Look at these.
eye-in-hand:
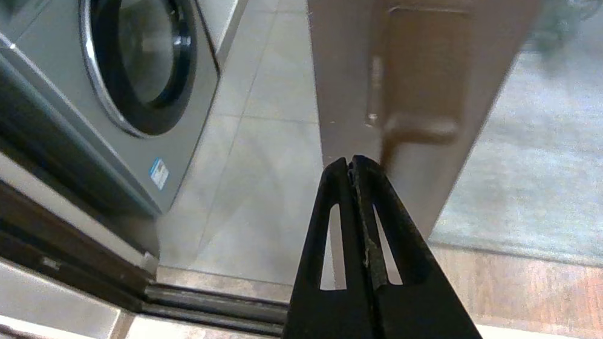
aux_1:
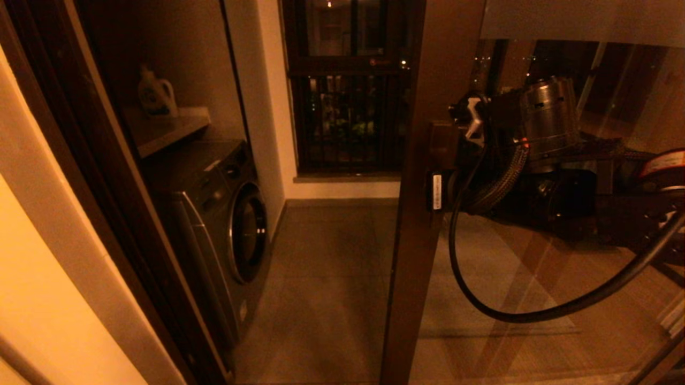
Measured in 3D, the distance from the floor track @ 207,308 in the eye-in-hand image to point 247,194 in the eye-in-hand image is 0.38 m.
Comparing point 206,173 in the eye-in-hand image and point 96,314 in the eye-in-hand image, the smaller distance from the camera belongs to point 96,314 in the eye-in-hand image.
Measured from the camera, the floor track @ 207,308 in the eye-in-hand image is 1.14 m away.
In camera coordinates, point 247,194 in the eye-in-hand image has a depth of 1.33 m.
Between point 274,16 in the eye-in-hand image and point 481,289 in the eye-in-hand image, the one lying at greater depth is point 274,16 in the eye-in-hand image.
